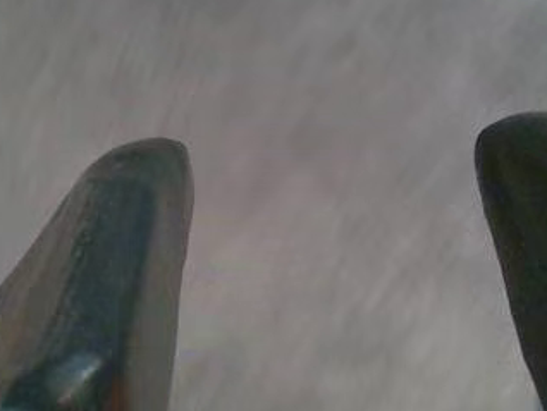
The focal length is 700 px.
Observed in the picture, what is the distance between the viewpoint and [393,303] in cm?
28.8

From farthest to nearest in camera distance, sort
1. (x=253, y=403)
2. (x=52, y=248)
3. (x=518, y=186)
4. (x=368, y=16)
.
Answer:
(x=368, y=16) → (x=253, y=403) → (x=518, y=186) → (x=52, y=248)

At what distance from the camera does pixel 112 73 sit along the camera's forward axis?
271mm

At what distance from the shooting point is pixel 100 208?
0.07 m

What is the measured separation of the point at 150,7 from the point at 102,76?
0.130ft

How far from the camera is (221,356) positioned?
0.26m

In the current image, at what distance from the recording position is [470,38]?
0.35 metres

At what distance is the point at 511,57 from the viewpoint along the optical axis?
358mm

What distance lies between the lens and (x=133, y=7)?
0.28 meters

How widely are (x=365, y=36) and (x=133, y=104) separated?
0.378 feet

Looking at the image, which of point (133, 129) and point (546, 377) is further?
point (133, 129)

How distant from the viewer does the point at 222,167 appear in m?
0.28

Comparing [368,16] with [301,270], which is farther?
[368,16]

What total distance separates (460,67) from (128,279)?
0.30 metres

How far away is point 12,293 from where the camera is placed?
63mm

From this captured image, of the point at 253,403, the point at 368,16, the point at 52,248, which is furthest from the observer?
the point at 368,16

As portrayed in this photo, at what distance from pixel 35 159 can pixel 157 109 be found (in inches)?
2.02

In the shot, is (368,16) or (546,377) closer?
(546,377)

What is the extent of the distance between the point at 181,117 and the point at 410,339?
12.8cm

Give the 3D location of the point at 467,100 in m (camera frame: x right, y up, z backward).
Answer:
(0.090, 0.050, -0.332)

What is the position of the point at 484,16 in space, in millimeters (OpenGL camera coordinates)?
(107, 97, -359)

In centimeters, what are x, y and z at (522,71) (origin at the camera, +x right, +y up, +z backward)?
(12.5, 6.8, -35.9)

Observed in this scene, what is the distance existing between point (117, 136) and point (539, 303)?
0.20 meters
